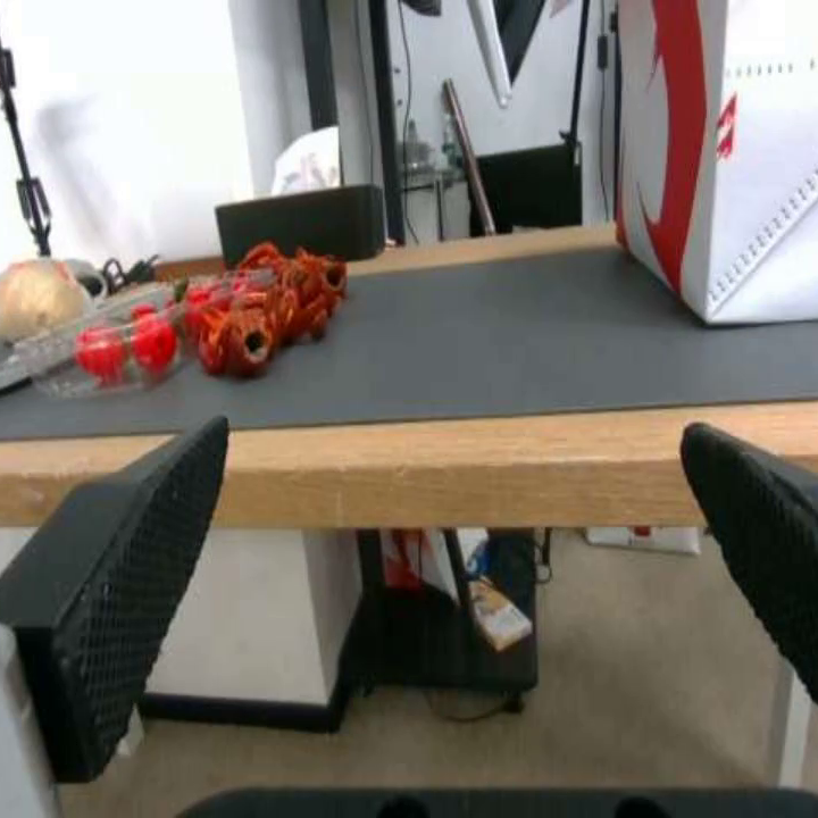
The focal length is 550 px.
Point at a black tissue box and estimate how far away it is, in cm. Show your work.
Location: (336, 219)
Opposite edges: (219, 232), (383, 220)
Size in pixels = √((383 - 219)² + (232 - 220)²) = 164 px
Physical size ≈ 24.3 cm
Distance = focal length × physical size / size in pixels = 550 × 24.3 / 164 = 81.5 cm
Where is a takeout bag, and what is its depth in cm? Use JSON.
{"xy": [784, 174], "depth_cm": 26.7}
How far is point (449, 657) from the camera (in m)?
1.21
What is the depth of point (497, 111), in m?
2.70
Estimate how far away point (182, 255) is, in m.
0.93
